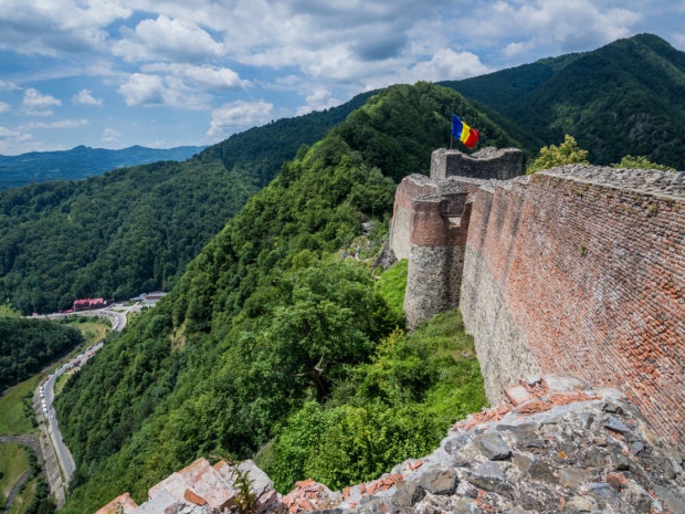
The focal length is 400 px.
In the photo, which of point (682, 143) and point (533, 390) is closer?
point (533, 390)

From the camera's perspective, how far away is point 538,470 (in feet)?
14.5

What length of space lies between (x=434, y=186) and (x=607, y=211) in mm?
16330

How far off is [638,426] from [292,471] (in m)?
8.81

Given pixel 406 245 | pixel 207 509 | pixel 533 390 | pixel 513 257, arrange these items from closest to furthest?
pixel 207 509, pixel 533 390, pixel 513 257, pixel 406 245

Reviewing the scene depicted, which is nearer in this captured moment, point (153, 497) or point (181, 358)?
point (153, 497)

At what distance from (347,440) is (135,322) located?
71.3m

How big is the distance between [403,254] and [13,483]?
92.6 metres

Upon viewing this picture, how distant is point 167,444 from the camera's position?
25903mm

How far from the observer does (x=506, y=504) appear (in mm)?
4110

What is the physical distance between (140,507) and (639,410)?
6750 mm

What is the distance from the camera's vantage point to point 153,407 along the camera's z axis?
1643 inches

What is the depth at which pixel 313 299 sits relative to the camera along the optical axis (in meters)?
17.6

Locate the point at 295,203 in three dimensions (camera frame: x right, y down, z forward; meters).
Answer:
(-5.71, -6.50, 49.31)

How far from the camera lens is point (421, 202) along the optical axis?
16.7 m

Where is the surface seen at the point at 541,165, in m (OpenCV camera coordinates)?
(13.55, -6.23, 26.95)

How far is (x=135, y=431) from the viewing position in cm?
4155

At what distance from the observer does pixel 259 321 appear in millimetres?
27394

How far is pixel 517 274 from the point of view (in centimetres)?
1069

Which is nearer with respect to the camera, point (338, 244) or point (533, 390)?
point (533, 390)

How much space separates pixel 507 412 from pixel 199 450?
20710 millimetres

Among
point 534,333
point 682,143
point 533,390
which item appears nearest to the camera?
point 533,390

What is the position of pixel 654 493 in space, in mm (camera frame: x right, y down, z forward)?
(3219, 2436, 4065)
